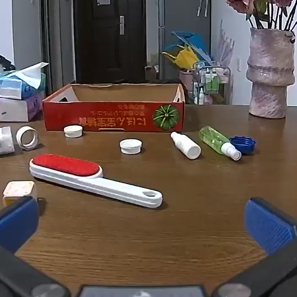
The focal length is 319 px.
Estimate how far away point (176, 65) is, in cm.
311.6
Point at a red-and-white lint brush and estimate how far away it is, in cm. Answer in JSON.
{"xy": [90, 178], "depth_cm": 46.3}
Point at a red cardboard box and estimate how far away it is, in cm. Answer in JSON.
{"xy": [114, 109], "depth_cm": 71.1}
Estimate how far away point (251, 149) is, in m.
0.587
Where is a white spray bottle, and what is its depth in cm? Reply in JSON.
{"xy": [185, 143], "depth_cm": 58.8}
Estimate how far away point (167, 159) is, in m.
0.585
